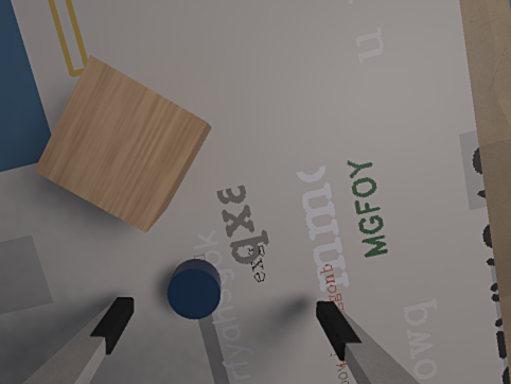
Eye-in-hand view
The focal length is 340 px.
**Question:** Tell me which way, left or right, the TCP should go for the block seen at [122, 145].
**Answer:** Left, judging by the image.

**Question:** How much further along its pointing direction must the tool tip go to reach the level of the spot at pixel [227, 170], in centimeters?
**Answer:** Something like 1.3 centimeters.

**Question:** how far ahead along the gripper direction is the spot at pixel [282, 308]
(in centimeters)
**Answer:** 1.4 centimeters or so.

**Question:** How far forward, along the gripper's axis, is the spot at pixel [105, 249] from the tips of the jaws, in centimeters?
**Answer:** Close to 1.3 centimeters.

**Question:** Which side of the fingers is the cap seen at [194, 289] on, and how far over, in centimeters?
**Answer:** From here, 1.4 centimeters left.

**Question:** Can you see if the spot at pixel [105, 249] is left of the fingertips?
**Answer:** yes

